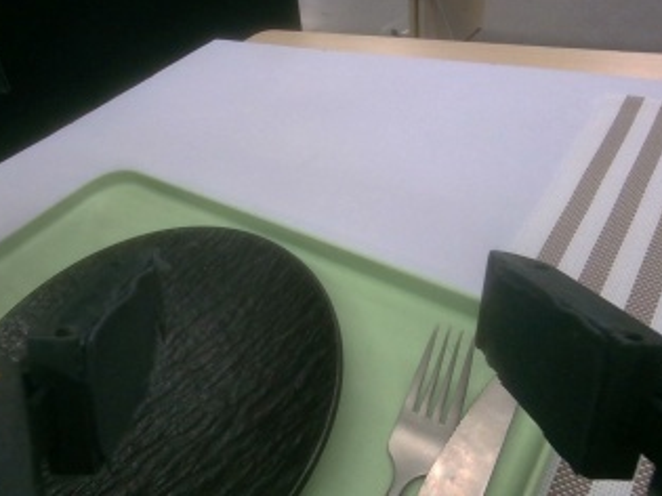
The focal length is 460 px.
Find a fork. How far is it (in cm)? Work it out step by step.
Location: (433, 412)
Edge pixels: (402, 406), (454, 427)
Size in the image = √((454 − 402)² + (427 − 406)²) = 56 px
Real size ≈ 2.3 cm
Depth = focal length × real size ÷ size in the image = 460 × 2.3 ÷ 56 = 18.9 cm
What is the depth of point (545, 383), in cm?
7.5
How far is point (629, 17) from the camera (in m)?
1.302
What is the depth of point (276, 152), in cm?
39.0
